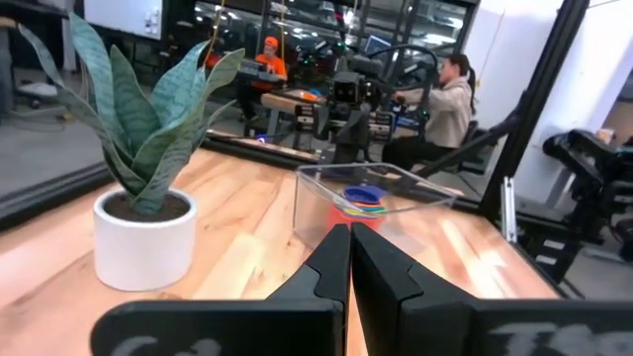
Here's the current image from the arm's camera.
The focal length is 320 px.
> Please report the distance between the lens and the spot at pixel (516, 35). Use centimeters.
roughly 367.5 centimeters
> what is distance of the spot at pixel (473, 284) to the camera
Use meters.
roughly 0.457 meters
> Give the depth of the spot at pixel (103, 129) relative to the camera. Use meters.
roughly 0.260 meters
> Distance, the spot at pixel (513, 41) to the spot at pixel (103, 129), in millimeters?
roughly 4508 millimeters
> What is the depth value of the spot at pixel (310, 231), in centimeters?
roughly 46.3 centimeters
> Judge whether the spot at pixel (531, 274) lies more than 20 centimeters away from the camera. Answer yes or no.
yes
